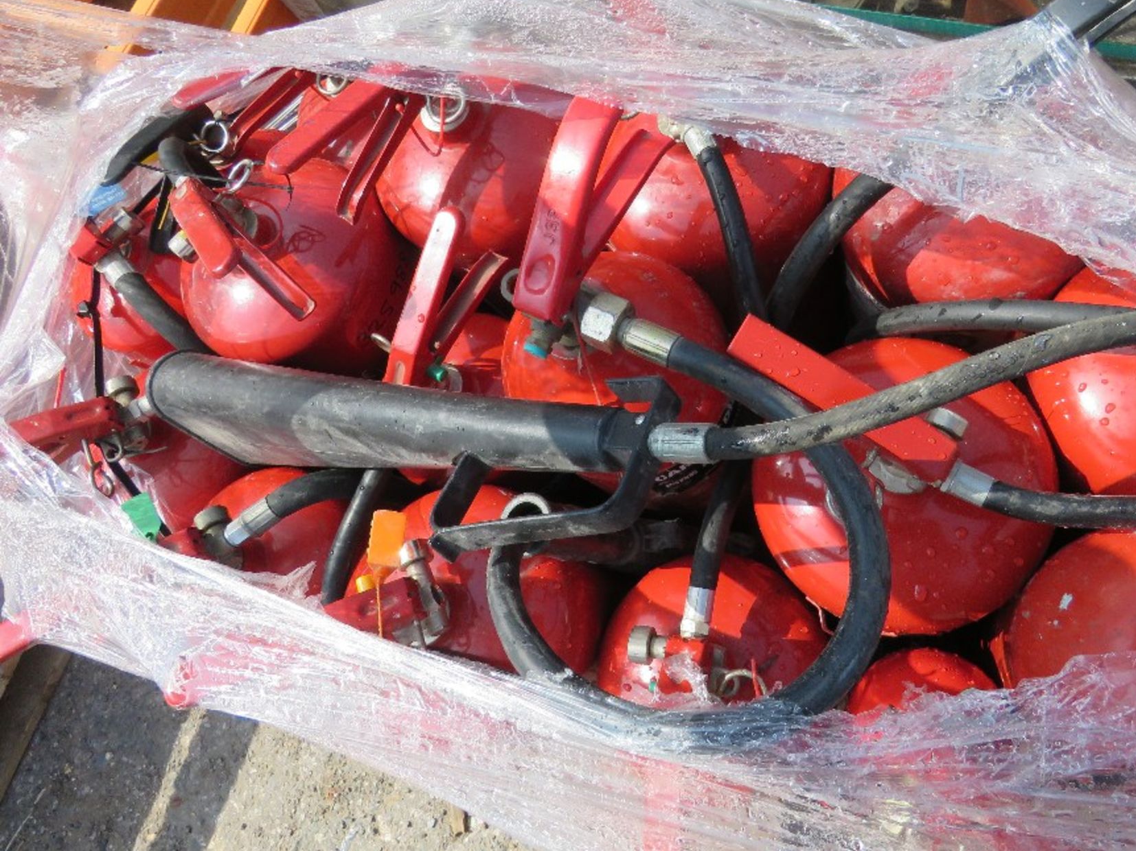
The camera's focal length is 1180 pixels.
Is the red squeeze lever near (582, 203) out past 100 cm from the camera? True or false?
false
What's the distance from my viewpoint to the black rubber hose near (956, 382), in cm?
50.3 cm
The red carry handle near (232, 246) — depth, in cm?
68.6 cm
Need depth of the red fire extinguisher near (913, 504) from the camera. Give it in cm.
61.0 cm
Which is closer to the camera if you compare the surface at (459, 173) and the surface at (330, 661)?
the surface at (330, 661)
At what distance from the camera does the surface at (923, 461) appear, in cm?
57.1 cm
If you measured straight from the red carry handle near (232, 246) to the red fire extinguisher near (913, 504) with a ruler, what would you get, in cm?
41.3 cm
What's the camera depth reading for the surface at (169, 389), in cm?
71.6 cm
